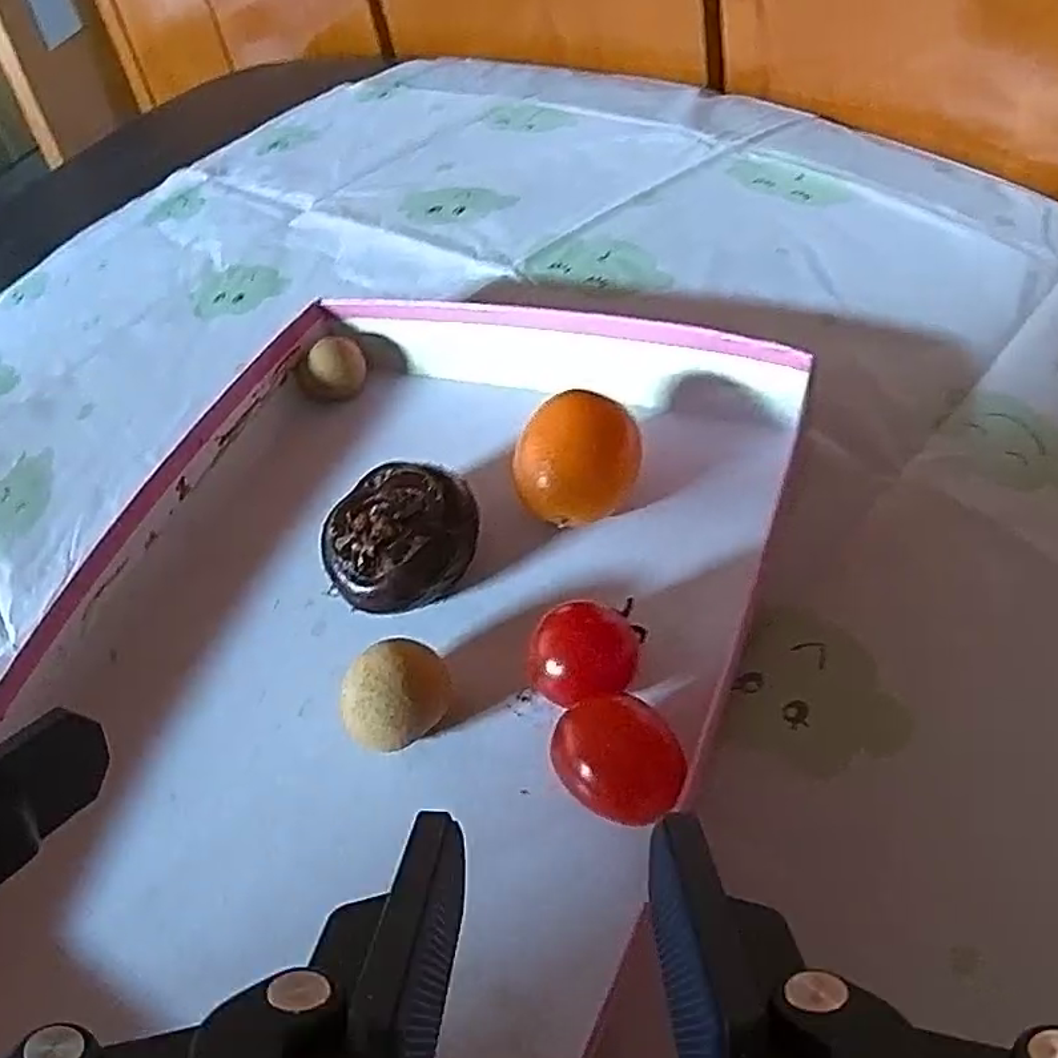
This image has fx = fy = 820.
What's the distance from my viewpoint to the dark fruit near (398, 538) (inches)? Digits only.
8.4

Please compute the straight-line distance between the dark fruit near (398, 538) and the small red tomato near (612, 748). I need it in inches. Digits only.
3.3

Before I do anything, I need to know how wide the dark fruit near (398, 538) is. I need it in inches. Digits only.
1.7

